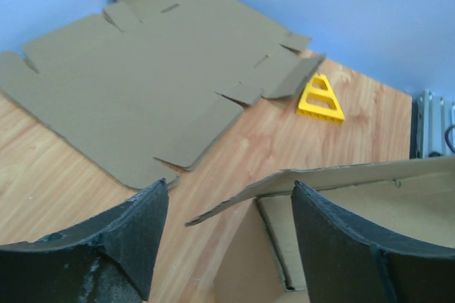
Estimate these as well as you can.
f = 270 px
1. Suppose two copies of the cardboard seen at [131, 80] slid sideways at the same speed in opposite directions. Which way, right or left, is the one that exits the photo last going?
right
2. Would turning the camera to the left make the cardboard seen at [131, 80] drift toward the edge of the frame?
no
